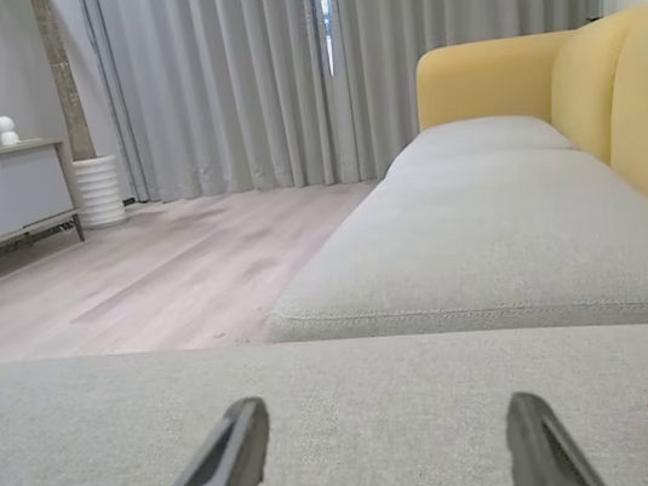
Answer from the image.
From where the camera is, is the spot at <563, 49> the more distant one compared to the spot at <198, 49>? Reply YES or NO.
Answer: NO
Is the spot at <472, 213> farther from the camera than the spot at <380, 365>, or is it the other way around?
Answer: Looks like the spot at <472, 213>.
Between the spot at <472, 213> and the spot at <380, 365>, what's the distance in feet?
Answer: ~1.8ft
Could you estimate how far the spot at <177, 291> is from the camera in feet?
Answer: Looks like 6.7ft.
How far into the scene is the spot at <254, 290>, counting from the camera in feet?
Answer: I'd say 6.4ft.
